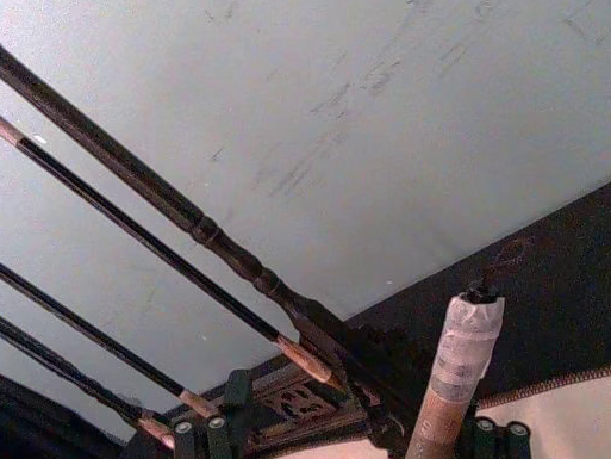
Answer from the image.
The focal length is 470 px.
| point (222, 290) range from camera | 24.4 centimetres |
| closer to camera (point (598, 37) vs point (548, 212)) | point (598, 37) |
| point (106, 299) vs point (353, 343) depth delta | 40.0 centimetres |
| point (478, 8)/point (442, 105) closer to camera | point (478, 8) |
| estimated 3D distance, point (222, 290) to point (478, 8) | 23.4 centimetres |
| point (598, 37) ↔ point (106, 299) distance | 62.8 centimetres |
| dist point (442, 105) to point (548, 212) | 12.8 centimetres |
